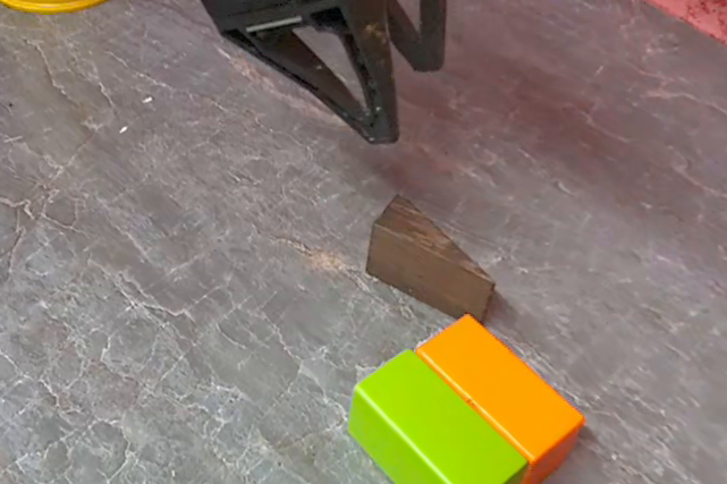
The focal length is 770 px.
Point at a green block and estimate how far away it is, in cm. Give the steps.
Pixel: (444, 455)
Opposite edges: (393, 481), (474, 408)
Apparent span = √((474 − 393)² + (481 − 408)²) = 109 px
Real span ≈ 3.8 cm
Depth = focal length × real span / apparent span = 770 × 3.8 / 109 = 26.8 cm
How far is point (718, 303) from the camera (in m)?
0.361
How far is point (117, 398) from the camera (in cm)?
30.8
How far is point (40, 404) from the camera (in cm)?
30.4
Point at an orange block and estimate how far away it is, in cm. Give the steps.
Pixel: (466, 355)
Opposite edges: (457, 320), (555, 468)
Apparent span = √((555 − 457)² + (468 − 320)²) = 178 px
Real span ≈ 6.3 cm
Depth = focal length × real span / apparent span = 770 × 6.3 / 178 = 27.3 cm
